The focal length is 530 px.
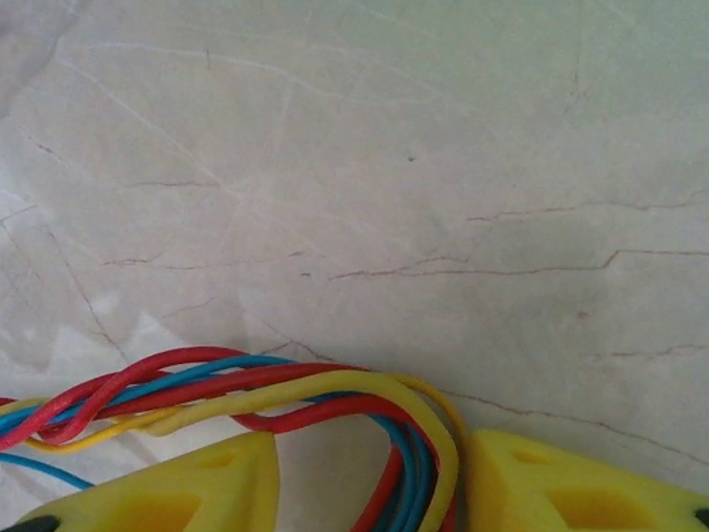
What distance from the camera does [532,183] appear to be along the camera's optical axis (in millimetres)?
93

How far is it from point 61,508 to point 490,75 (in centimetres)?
9.5

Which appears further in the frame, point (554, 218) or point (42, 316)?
point (42, 316)

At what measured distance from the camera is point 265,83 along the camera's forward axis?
0.357 ft

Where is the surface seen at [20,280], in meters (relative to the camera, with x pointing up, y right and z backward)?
(-0.003, -0.078, -0.125)

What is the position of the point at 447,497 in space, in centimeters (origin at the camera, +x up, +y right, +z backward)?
(-4.0, 1.6, -9.1)

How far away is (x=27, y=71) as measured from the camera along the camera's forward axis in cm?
12.7

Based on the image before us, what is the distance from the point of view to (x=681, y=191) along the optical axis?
0.09 m

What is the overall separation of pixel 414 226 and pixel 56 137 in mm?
87

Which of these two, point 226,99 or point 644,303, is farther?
point 226,99

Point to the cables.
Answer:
(342,391)

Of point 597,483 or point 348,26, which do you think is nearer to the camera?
point 597,483

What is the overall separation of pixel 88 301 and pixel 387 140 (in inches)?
2.97

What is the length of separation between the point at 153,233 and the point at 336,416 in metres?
0.06

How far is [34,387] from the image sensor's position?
12.3 centimetres

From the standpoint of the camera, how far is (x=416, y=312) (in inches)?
3.89

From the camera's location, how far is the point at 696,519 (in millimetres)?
62

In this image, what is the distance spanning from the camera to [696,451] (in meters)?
0.09
